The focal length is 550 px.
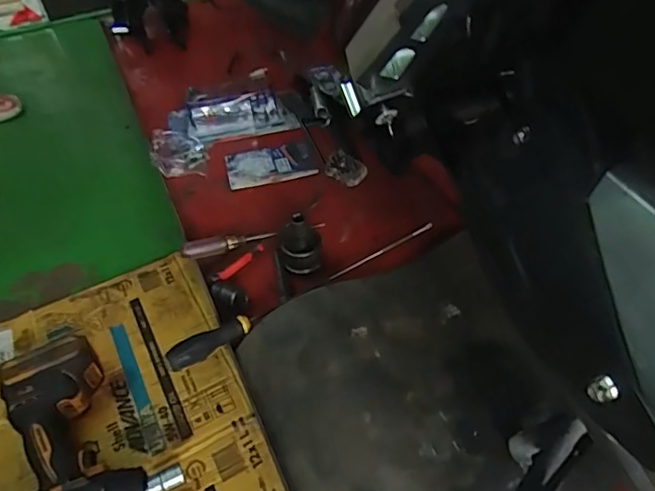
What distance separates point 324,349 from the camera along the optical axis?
0.568 meters

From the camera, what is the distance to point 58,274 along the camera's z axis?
37.69 inches

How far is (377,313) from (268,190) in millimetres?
321

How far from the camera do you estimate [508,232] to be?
27.8 centimetres

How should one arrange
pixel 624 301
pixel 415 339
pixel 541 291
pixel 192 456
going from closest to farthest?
pixel 624 301 → pixel 541 291 → pixel 415 339 → pixel 192 456

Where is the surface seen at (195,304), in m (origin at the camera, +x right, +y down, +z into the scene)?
(-0.207, 0.093, 0.858)

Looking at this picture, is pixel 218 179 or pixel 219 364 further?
pixel 218 179

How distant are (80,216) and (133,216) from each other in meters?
0.122

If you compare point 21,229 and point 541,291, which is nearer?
point 541,291

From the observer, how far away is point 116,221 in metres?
1.183

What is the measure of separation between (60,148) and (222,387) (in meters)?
0.977

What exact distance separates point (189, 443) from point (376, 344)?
28.8 cm

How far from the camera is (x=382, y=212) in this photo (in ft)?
2.482

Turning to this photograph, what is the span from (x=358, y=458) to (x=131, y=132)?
1.071m

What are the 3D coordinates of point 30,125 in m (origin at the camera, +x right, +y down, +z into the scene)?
(-0.767, -0.310, 1.413)

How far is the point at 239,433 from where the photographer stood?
2.285ft

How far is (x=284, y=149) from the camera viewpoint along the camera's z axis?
916 millimetres

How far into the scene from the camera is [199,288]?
88.7cm

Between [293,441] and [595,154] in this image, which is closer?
[595,154]

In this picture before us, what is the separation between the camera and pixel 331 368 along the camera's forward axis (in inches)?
21.87

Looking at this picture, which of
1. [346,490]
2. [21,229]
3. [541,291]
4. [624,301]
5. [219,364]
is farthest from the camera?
[21,229]

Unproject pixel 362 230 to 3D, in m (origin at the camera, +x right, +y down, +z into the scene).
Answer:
(0.048, -0.021, 0.752)

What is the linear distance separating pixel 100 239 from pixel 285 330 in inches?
28.96
